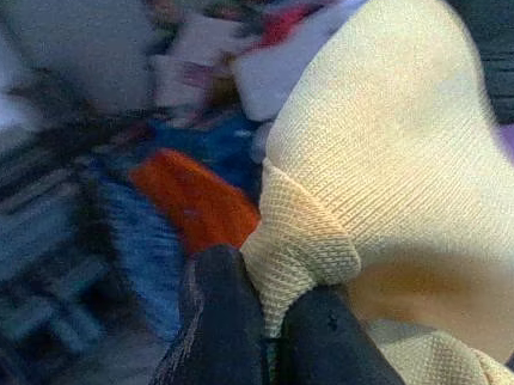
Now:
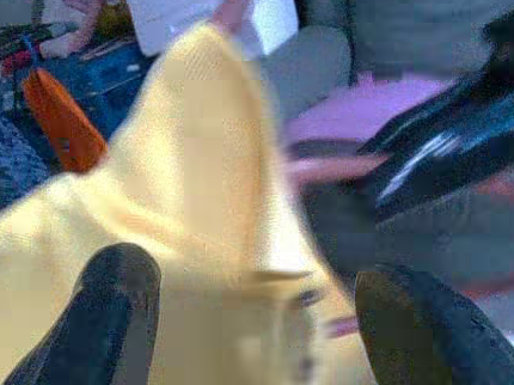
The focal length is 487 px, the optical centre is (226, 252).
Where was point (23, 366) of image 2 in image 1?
on the gripper
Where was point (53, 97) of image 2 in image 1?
[174, 171]
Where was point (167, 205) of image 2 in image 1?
hidden
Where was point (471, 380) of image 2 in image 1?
on the gripper
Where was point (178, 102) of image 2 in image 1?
hidden
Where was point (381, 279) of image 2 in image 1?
on the gripper
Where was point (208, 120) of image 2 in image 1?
hidden
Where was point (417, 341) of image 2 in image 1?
on the gripper
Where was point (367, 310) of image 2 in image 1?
on the gripper
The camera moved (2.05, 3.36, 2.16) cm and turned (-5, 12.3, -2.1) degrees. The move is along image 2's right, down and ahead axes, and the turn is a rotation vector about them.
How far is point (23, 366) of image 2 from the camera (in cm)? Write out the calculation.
In image 1: it moves with the camera, so can't triangulate
Depth by eye ~ 6.5 cm
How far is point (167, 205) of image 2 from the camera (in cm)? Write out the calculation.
In image 1: hidden, so can't triangulate
Depth by eye ~ 15.3 cm
